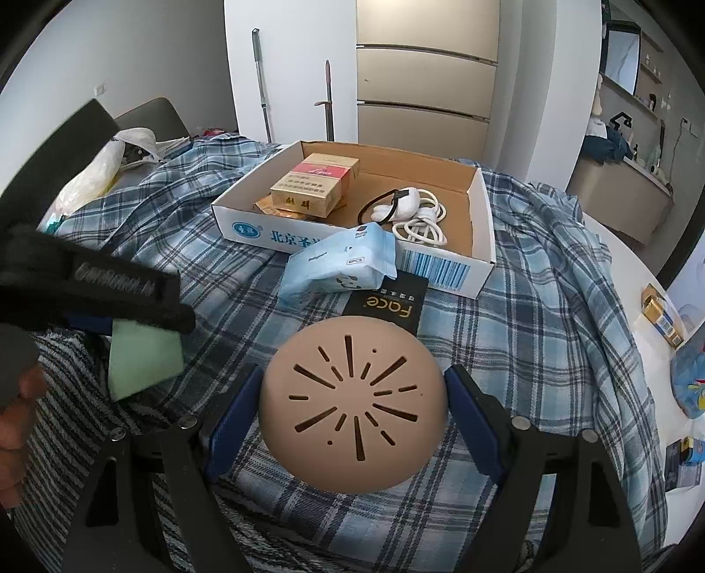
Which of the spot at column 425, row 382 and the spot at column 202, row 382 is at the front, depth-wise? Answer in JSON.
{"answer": "spot at column 425, row 382"}
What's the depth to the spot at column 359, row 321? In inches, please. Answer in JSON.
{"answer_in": 4.9}
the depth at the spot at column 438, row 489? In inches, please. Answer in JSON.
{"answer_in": 4.4}
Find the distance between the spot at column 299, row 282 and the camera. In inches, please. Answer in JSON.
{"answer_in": 6.6}
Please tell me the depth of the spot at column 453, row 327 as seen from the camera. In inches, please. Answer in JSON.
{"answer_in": 7.1}
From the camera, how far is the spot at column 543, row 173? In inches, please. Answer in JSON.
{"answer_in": 36.2}
